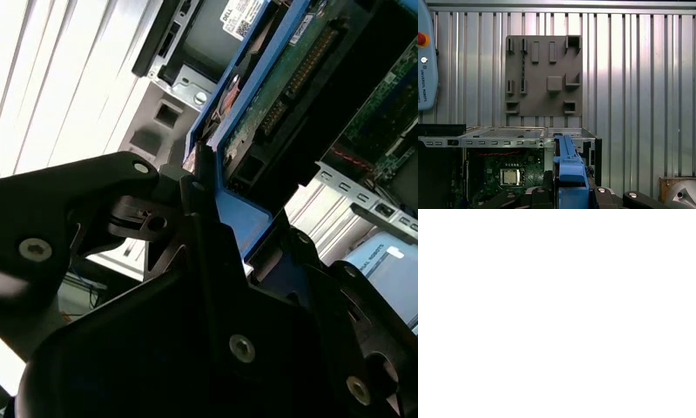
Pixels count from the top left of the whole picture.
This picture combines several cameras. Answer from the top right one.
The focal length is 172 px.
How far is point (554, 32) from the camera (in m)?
0.469
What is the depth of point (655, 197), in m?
0.472
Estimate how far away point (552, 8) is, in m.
0.470
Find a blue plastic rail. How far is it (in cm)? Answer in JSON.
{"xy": [568, 163], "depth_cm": 12.9}
